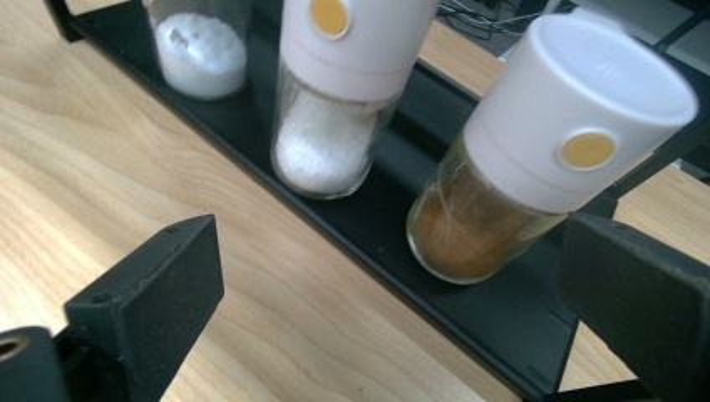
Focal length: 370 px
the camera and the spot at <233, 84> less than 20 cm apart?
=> No
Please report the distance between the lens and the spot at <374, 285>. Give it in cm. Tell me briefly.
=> From the viewpoint of this photo, the spot at <374, 285> is 20.7 cm away.
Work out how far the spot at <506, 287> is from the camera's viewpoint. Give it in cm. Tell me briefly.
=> Relative to the camera, the spot at <506, 287> sits at a depth of 22.7 cm.
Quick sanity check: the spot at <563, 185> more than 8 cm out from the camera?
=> Yes
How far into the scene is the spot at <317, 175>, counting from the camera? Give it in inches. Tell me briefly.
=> Looking through the camera, the spot at <317, 175> is about 8.1 in away.
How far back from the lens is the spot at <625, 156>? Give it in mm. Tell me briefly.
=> The distance from the camera to the spot at <625, 156> is 130 mm.
